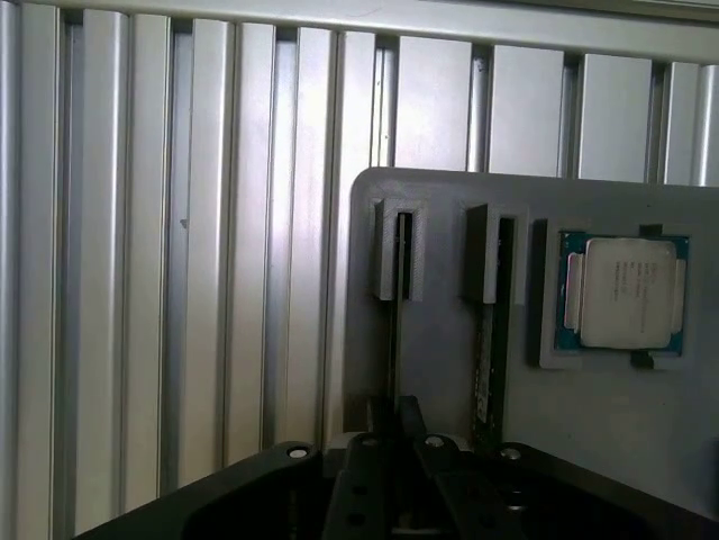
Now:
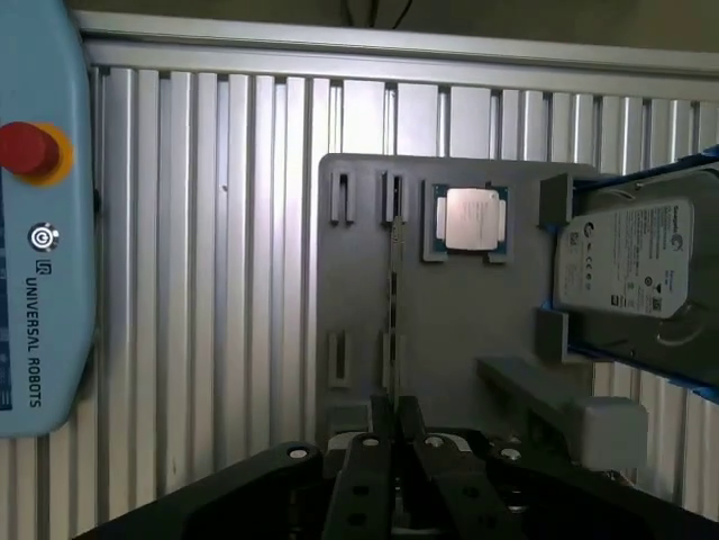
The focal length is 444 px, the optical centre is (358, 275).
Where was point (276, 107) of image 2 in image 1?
[279, 78]
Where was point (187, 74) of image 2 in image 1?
[115, 16]
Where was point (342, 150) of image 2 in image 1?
[393, 157]
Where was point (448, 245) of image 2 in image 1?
[585, 342]
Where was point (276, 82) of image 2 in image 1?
[279, 36]
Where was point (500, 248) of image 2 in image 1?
[673, 345]
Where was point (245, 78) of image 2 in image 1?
[223, 26]
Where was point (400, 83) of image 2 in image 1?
[498, 46]
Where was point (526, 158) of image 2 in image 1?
[705, 182]
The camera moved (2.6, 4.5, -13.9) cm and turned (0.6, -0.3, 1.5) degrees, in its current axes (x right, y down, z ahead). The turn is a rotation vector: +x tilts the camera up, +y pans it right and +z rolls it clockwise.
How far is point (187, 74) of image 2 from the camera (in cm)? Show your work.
Match in image 1: (115, 16)
Lens distortion: small
With the camera's turn undone = (115, 16) rotated by (-0.6, 0.3, -1.5) degrees = (113, 29)
Shift in x = 113 − 187 = -74 px
Pixels from centre = 113 − 358 = -245 px
Depth = (focal length × move right − pixels from centre × move ahead) / shift = (444 × 2.6 − (-245) × (-13.9)) / (-74) = (1154.4 − 3405.5) / (-74) = -2251.1 / (-74) = 30.4 cm
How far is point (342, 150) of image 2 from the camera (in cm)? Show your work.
Match in image 1: (393, 157)
Lens distortion: small
With the camera's turn undone = (393, 157) rotated by (-0.6, 0.3, -1.5) degrees = (392, 161)
Shift in x = 392 − 342 = 50 px
Pixels from centre = 392 − 358 = 34 px
Depth = (focal length × move right − pixels from centre × move ahead) / shift = (444 × 2.6 − 34 × (-13.9)) / 50 = (1154.4 − (-472.6)) / 50 = 1627 / 50 = 32.5 cm
